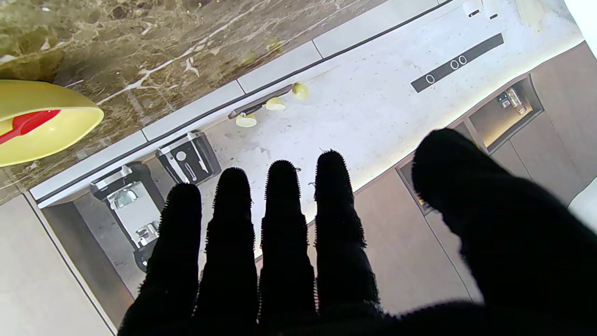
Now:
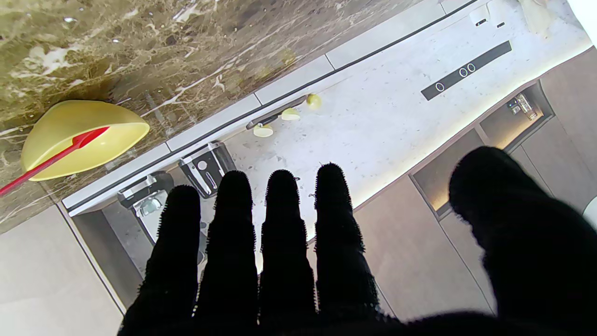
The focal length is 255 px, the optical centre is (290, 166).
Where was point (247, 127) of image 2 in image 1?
[229, 116]
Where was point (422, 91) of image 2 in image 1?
[412, 83]
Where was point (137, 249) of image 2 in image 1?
[112, 243]
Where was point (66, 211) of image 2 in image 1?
[35, 202]
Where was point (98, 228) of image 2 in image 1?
[70, 221]
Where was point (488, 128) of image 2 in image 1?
[477, 122]
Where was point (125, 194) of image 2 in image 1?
[98, 185]
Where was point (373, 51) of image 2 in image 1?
[363, 39]
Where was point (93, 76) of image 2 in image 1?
[26, 52]
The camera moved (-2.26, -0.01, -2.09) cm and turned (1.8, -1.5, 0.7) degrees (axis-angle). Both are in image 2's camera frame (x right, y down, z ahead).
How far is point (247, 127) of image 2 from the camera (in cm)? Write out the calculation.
In image 1: (229, 116)
Lens distortion: small
With the camera's turn undone = (229, 116) rotated by (-1.8, 1.5, -0.7) degrees = (236, 125)
Shift in x = 236 − 247 = -11 px
Pixels from centre = 236 − 290 = -54 px
Depth = (focal length × move right − pixels from centre × move ahead) ÷ shift = (255 × (-2.26) − (-54) × (-2.09)) ÷ (-11) = (-576.3 − 112.86) ÷ (-11) = -689.16 ÷ (-11) = 62.7 cm
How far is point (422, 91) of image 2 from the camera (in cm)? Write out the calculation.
In image 1: (412, 83)
Lens distortion: small
With the camera's turn undone = (412, 83) rotated by (-1.8, 1.5, -0.7) degrees = (418, 89)
Shift in x = 418 − 422 = -4 px, too small to triangulate
Estimated depth ≈ 74.5 cm
